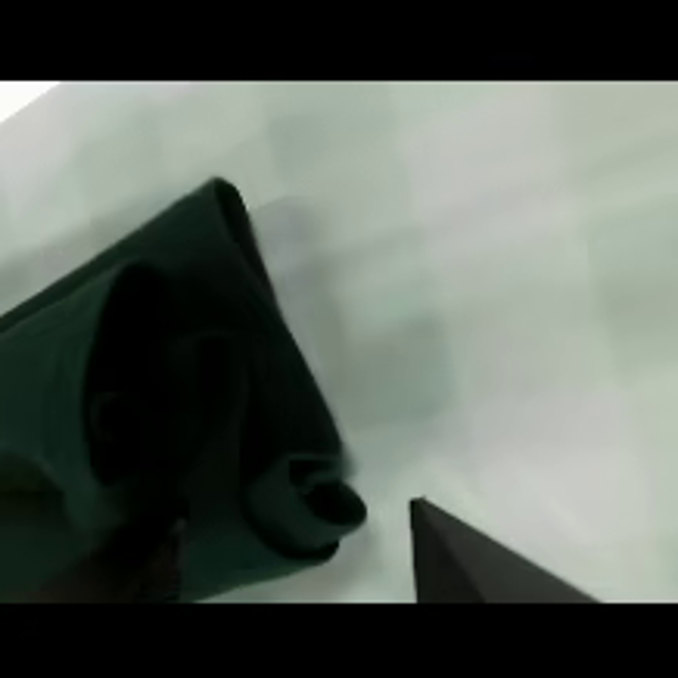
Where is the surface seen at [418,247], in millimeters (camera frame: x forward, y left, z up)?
(200, -22, 25)

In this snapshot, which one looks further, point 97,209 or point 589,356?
point 97,209

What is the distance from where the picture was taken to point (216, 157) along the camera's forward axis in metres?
0.229

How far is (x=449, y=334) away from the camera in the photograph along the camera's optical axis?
0.648ft

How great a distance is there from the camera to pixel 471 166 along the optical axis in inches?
7.59

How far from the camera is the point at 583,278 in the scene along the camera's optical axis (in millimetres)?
182

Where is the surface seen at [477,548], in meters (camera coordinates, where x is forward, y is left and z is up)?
(0.159, -0.031, -0.047)

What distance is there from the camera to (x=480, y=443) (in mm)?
189

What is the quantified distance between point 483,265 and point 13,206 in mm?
183

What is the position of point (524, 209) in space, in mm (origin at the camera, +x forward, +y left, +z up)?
(187, -47, 33)

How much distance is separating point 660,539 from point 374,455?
0.076 metres

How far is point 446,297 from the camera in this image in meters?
0.198

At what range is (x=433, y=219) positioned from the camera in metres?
0.198

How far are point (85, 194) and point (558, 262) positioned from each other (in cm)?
16.4

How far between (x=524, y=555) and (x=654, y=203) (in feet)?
0.308

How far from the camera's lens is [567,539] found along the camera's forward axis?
178mm

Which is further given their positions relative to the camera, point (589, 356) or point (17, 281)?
point (17, 281)

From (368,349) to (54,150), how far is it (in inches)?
5.62

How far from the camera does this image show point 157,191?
0.240 metres

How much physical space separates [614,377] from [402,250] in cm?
6.5
